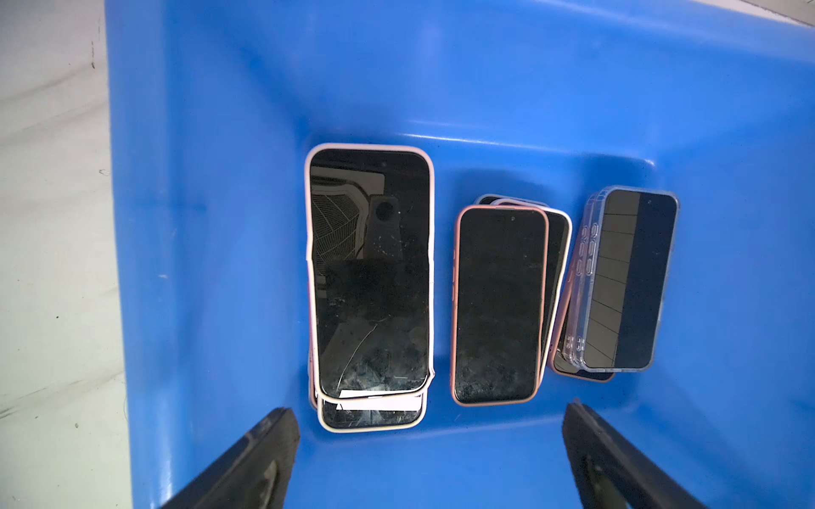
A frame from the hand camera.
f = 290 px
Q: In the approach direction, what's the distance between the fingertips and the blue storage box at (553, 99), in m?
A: 0.140 meters.
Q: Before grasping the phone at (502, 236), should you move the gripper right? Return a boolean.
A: True
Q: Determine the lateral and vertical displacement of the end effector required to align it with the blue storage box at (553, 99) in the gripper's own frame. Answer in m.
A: Right: 0.085 meters, up: 0.088 meters.
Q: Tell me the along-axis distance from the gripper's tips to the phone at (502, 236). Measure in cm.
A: 13.6 centimeters.
